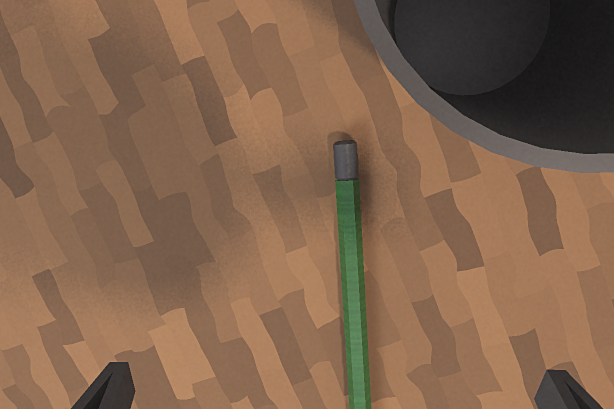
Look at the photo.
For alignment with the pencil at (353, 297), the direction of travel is right.
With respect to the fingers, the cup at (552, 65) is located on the right.
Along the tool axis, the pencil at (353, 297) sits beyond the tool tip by 7.2 cm.
